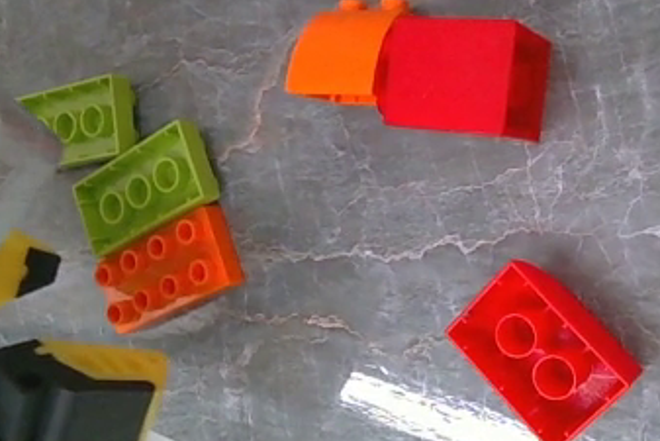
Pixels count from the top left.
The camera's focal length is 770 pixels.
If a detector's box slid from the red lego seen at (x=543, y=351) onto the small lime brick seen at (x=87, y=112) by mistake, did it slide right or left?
left

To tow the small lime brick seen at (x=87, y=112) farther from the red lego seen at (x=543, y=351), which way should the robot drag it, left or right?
left

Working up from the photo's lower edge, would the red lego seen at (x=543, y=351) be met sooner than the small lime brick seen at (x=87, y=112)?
yes

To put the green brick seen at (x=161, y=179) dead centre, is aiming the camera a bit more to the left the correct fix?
yes

